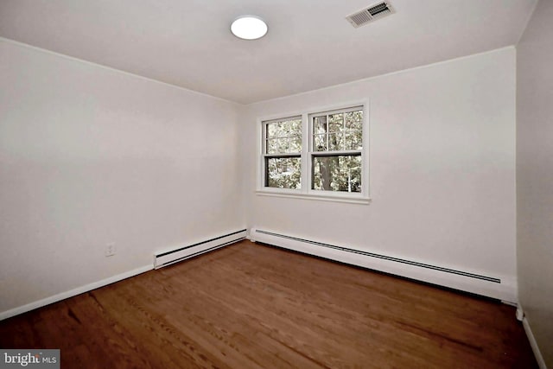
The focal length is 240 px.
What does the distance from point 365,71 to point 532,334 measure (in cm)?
283

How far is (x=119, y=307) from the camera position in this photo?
2.31 m

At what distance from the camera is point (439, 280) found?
2.66m

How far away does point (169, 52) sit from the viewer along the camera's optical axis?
2.40 meters

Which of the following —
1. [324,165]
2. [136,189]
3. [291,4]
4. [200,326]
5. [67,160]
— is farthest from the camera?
[324,165]

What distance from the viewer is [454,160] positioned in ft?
8.56

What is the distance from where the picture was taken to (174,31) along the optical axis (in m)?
2.03

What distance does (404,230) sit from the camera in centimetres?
293

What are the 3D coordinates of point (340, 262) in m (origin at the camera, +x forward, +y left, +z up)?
(3.37, -0.89, -1.08)

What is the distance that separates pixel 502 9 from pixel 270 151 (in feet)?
10.5

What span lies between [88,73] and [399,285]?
13.5ft

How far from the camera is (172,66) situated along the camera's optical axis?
2721mm

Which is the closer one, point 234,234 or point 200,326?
point 200,326

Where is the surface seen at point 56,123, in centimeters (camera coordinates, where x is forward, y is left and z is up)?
(239, 217, 61)

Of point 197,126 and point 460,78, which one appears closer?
point 460,78

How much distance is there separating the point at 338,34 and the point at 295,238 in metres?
2.77

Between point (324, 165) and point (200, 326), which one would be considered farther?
point (324, 165)

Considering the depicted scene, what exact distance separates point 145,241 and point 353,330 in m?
2.62

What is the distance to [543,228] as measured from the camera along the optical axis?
1.61 m

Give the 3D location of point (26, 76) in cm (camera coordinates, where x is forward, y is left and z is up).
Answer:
(223, 230, 99)

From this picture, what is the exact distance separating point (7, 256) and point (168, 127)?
206 cm

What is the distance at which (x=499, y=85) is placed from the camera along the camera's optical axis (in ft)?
7.79

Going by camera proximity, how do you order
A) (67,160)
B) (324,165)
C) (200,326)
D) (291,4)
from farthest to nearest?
(324,165), (67,160), (200,326), (291,4)
